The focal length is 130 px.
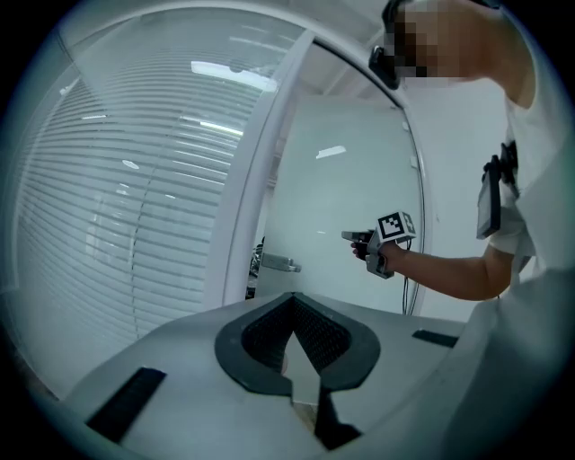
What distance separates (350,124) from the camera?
0.592m

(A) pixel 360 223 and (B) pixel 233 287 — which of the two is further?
(A) pixel 360 223

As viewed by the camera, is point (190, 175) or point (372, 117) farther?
point (372, 117)

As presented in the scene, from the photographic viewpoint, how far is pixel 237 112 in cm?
26.2

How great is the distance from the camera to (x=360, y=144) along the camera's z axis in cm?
57.9

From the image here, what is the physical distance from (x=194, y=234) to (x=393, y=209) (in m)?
0.787

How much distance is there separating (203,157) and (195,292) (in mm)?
279

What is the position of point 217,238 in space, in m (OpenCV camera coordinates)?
(-0.133, 0.019, 0.235)

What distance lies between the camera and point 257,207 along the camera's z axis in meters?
0.276

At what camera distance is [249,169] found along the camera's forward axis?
25.9 centimetres

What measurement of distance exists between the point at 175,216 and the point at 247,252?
163mm

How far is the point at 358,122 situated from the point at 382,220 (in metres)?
0.677

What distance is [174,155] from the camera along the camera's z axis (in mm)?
221

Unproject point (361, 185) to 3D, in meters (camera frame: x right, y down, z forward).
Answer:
(0.331, -0.199, 0.566)

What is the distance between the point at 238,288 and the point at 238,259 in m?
0.061

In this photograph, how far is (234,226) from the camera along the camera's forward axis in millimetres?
242

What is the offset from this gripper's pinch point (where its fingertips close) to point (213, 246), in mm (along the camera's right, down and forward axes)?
(-149, -20, 122)

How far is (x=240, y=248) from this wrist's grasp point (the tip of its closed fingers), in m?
0.171

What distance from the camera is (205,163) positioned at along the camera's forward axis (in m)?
0.242

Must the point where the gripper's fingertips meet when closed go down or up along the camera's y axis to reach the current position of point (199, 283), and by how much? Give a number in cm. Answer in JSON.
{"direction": "down", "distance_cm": 5.5}

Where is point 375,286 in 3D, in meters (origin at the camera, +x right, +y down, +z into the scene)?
(0.387, 0.259, 0.521)

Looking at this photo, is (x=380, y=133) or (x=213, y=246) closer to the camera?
(x=213, y=246)

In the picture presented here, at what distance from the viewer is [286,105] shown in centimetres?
31.7

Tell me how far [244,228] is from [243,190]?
2.91 inches

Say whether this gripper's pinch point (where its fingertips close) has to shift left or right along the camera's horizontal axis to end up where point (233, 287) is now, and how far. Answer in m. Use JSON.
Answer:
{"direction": "left", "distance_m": 0.117}
